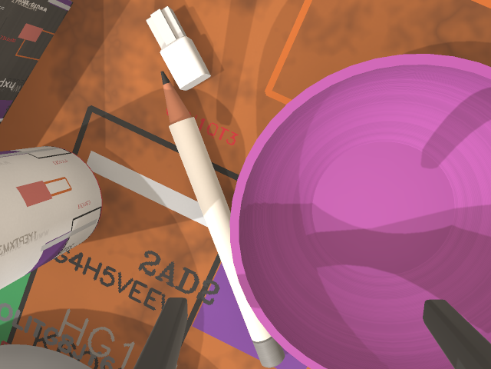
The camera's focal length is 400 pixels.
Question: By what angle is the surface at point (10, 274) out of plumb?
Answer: 1°

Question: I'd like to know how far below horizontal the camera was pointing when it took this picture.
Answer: 77°

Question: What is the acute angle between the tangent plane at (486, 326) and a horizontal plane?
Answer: 66°

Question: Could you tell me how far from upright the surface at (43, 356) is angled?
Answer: 15°

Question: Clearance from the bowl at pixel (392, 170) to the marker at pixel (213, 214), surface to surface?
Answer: 1.5 cm

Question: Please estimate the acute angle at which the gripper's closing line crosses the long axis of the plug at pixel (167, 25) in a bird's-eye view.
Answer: 61°

